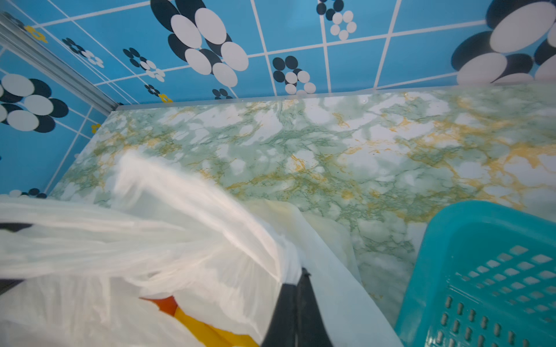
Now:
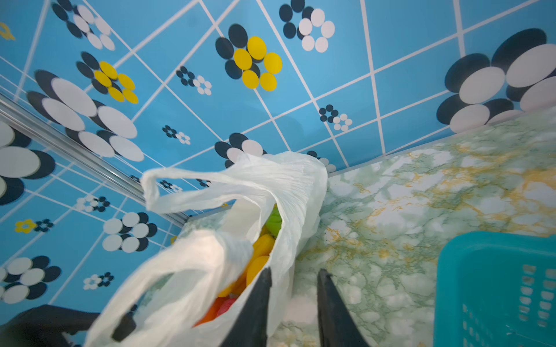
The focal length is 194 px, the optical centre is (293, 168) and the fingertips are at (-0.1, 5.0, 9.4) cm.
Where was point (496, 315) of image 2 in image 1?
[447, 274]
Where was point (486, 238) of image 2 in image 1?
[494, 212]
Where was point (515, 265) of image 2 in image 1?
[505, 244]
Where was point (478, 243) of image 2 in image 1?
[484, 216]
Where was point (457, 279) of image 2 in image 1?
[446, 250]
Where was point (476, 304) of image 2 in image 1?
[445, 268]
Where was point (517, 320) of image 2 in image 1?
[458, 279]
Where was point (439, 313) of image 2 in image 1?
[417, 276]
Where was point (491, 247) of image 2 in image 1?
[497, 223]
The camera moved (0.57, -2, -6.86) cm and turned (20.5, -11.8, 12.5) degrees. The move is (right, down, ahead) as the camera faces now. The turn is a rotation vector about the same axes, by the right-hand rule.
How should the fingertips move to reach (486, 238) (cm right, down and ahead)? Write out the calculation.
Same point in image 1: (494, 212)
Lens distortion: small
With the camera's turn undone = (494, 212) rotated by (-20.5, 11.8, -12.5) degrees = (661, 248)
Disparity in x = 661 - 486 = 175 px
Pixels from centre = 661 - 293 = 368 px
Depth = (focal length × move right - pixels from centre × move ahead) / disparity = (194 × 0.57 - 368 × (-6.86)) / 175 = (110.58 - (-2524.48)) / 175 = 2635.06 / 175 = 15.1 cm
Right of the camera ≈ 15.0 cm
Down from the camera ≈ 5.1 cm
From the fingertips = (right, down, depth) - fingertips = (15.0, 5.1, 15.1) - (-0.1, 5.0, 9.4) = (15.1, 0.1, 5.7) cm
Would the fingertips close on that exact spot? no
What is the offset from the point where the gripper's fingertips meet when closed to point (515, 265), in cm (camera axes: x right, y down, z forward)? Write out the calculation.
Same point in image 1: (505, 244)
Lens distortion: small
With the camera's turn undone = (505, 244) rotated by (-20.5, 11.8, -12.5) degrees = (731, 302)
Disparity in x = 731 - 515 = 216 px
Pixels from centre = 731 - 293 = 438 px
Depth = (focal length × move right - pixels from centre × move ahead) / disparity = (194 × 0.57 - 438 × (-6.86)) / 216 = (110.58 - (-3004.68)) / 216 = 3115.26 / 216 = 14.4 cm
Right of the camera ≈ 16.6 cm
Down from the camera ≈ 6.9 cm
From the fingertips = (right, down, depth) - fingertips = (16.6, 6.9, 14.4) - (-0.1, 5.0, 9.4) = (16.7, 1.9, 5.0) cm
Would the fingertips close on that exact spot? no
